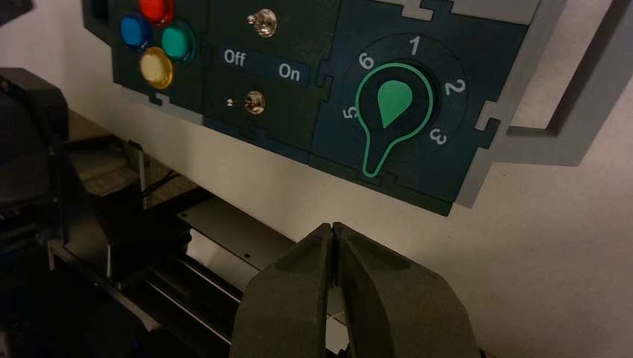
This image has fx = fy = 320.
How far is the knob at (393,105) from me, looking through this camera?

16.9cm

How far is the surface at (216,180) from me, looking through this camera?

39.2cm

How far is the surface at (544,337) from me, looking through this camera?

27.6cm

